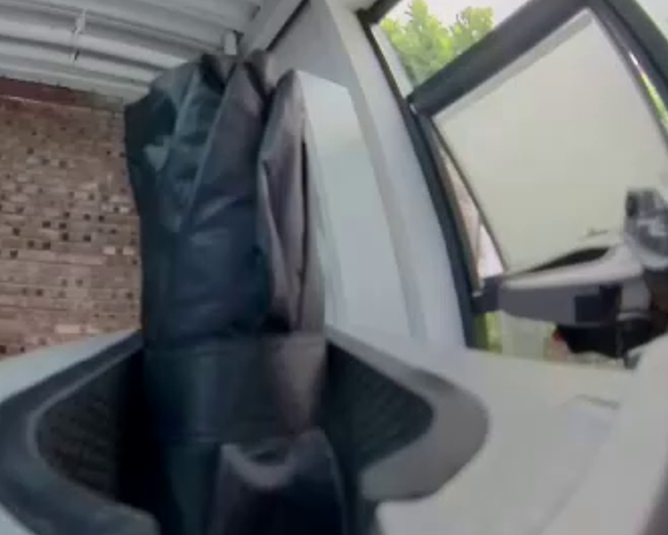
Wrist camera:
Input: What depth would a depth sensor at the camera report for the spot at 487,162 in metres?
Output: 1.194 meters
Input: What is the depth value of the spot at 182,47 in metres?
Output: 1.444 meters
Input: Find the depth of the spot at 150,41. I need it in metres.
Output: 1.301 meters
